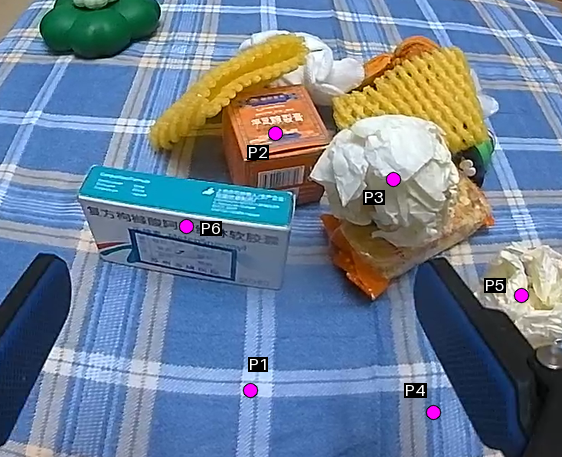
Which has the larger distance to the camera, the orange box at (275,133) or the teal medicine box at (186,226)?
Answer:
Comparing how far the orange box at (275,133) and the teal medicine box at (186,226) are from the camera, the farther is the orange box.
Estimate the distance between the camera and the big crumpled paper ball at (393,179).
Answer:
The big crumpled paper ball at (393,179) lies at roughly 16.0 cm from the camera.
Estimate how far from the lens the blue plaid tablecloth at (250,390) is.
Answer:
The blue plaid tablecloth at (250,390) lies at roughly 19.0 cm from the camera.
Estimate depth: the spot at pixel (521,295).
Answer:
The z-distance from the camera to the spot at pixel (521,295) is 18.8 cm.
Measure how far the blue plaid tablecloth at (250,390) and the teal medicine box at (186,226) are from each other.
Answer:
The vector from the blue plaid tablecloth at (250,390) to the teal medicine box at (186,226) has a length of 7.4 cm.
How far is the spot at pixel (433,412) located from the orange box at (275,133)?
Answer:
The spot at pixel (433,412) and the orange box at (275,133) sit about 14.8 cm from each other.
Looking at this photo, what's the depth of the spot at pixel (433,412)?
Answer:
The spot at pixel (433,412) is at a depth of 18.8 cm.
